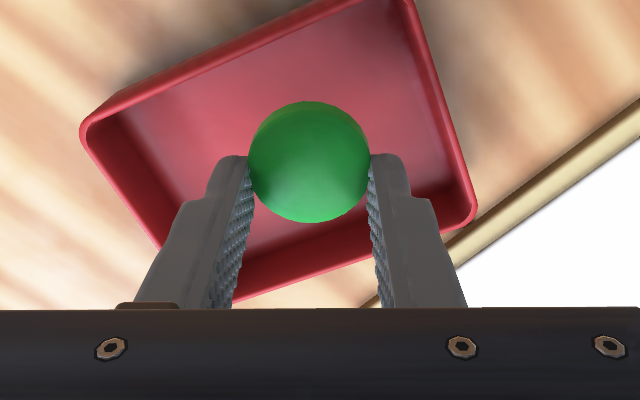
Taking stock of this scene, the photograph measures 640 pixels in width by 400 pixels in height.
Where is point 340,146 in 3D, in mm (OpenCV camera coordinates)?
(6, -16, 148)

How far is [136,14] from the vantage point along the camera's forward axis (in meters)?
0.193

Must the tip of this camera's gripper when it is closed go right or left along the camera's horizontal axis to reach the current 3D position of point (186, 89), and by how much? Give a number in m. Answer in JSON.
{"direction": "left", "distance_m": 0.052}

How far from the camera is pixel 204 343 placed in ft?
0.235

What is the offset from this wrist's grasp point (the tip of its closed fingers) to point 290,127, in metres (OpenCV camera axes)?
(-0.006, -0.015, -0.017)

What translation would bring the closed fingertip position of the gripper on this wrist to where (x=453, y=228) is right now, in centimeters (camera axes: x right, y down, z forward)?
(5.8, 1.8, 3.6)

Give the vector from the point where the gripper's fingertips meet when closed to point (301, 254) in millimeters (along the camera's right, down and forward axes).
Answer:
(-5, 32, 64)

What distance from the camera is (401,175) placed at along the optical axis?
144mm

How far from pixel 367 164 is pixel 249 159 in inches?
1.46

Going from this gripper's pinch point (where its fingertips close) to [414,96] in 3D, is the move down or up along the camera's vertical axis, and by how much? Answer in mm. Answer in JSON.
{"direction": "up", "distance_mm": 37}

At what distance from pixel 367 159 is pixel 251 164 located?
1.43 inches

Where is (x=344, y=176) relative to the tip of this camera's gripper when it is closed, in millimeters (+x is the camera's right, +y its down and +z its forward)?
(11, -1, -10)

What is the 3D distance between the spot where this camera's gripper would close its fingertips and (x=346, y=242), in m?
0.064

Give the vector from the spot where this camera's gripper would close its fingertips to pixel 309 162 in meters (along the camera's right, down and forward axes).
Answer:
(0.000, -0.005, -0.013)

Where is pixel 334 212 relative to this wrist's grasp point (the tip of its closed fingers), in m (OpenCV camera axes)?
(0.008, 0.010, -0.003)

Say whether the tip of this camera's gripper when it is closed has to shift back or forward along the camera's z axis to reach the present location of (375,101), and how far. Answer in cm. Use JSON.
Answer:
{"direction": "forward", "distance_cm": 4.3}

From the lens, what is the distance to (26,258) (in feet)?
0.832

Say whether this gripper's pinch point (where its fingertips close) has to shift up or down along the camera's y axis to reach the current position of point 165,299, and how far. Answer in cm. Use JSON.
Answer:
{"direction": "down", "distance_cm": 2.6}

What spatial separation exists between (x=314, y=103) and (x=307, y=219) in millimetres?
38

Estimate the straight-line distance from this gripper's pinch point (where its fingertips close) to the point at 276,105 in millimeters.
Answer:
58
